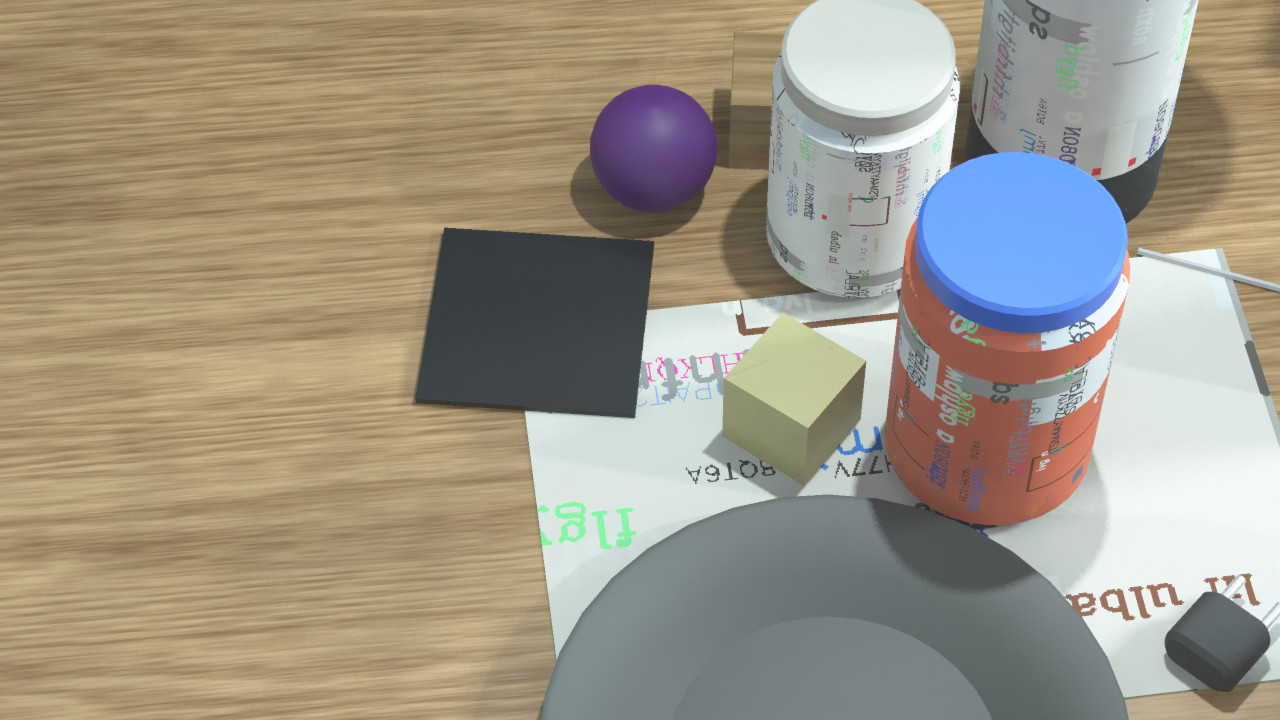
object width the tile located at (537,323) ... 9.4 centimeters.
the jar located at (1005,336) aperture needed ... 8.4 centimeters.
the cube located at (793,398) depth (from camera) ... 111.0 centimeters.
